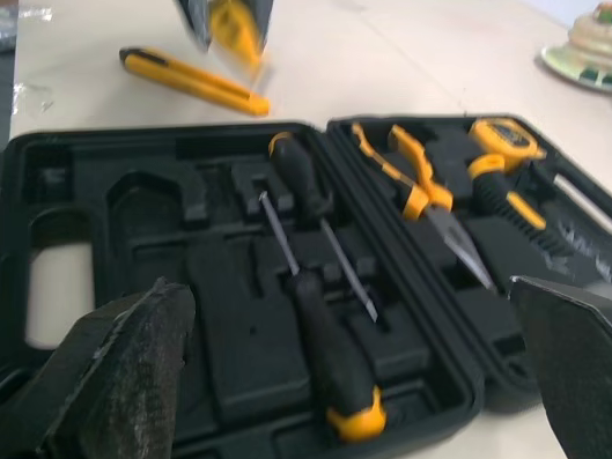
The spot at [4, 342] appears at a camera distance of 17.7 cm.
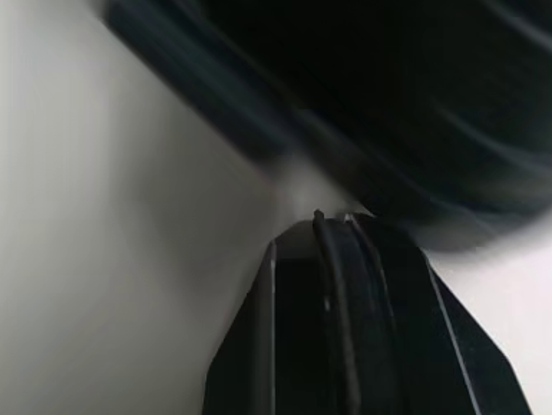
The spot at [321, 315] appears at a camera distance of 6.4 cm.
